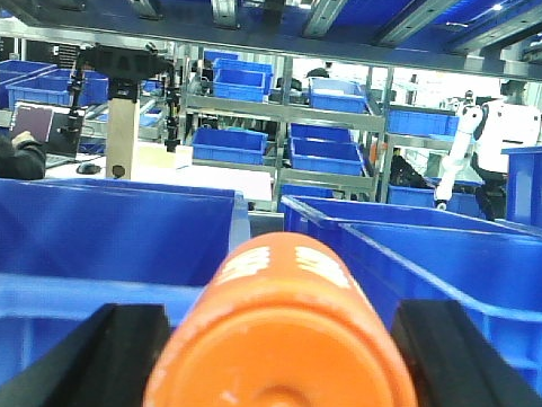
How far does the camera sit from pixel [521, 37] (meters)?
1.019 m

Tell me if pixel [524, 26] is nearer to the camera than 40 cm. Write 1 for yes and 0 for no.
0

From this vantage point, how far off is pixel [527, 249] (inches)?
29.3 in

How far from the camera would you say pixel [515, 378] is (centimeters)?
9.0 cm

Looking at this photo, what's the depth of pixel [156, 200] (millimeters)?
714 mm

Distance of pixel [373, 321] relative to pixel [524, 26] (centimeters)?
93.1 cm

